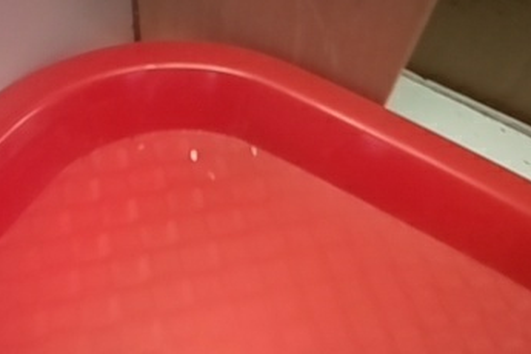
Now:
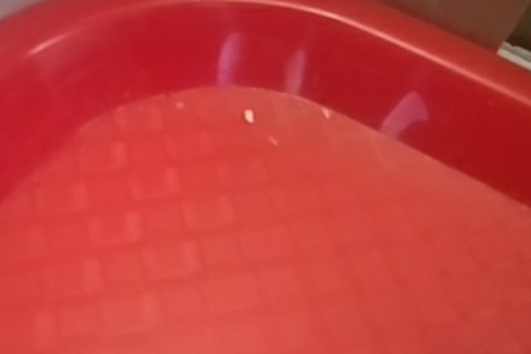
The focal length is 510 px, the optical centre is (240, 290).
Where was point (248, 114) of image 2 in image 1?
[193, 153]
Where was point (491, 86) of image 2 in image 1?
[375, 133]
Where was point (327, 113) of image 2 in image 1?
[254, 151]
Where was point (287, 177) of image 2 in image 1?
[220, 204]
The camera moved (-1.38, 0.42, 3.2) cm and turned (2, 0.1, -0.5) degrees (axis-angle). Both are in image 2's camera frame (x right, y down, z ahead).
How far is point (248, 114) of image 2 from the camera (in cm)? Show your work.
Match in image 1: (193, 153)
Lens distortion: small
Without the rotation = (193, 153) rotated by (-2, -0.1, 0.5) degrees = (194, 171)
Parallax in y = 171 − 114 = 57 px
Pixels from centre = 171 − 290 = -119 px
Depth = (focal length × move down − pixels from centre × move ahead) / parallax = (510 × 0.42 − (-119) × 3.2) / 57 = (214.2 − (-380.8)) / 57 = 595 / 57 = 10.4 cm
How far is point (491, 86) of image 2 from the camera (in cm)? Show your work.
Match in image 1: (375, 133)
Lens distortion: too large to triangulate
Depth by eye ≈ 9.1 cm
